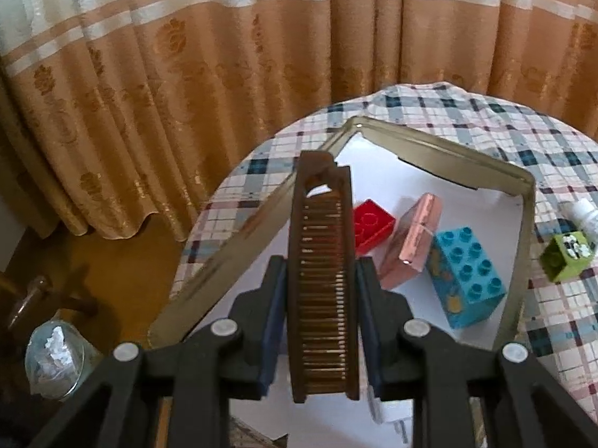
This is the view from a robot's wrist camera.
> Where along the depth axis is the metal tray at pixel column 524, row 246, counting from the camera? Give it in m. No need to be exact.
0.22 m, roughly.
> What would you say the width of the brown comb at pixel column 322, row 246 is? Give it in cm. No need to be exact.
roughly 2 cm
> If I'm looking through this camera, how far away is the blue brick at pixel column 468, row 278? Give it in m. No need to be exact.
Depth: 0.19 m.
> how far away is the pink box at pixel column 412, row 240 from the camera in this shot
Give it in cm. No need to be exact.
About 22 cm from the camera.
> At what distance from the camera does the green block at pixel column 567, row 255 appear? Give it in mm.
It's about 214 mm away.
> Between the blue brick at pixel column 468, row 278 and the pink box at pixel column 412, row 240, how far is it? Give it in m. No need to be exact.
roughly 0.05 m
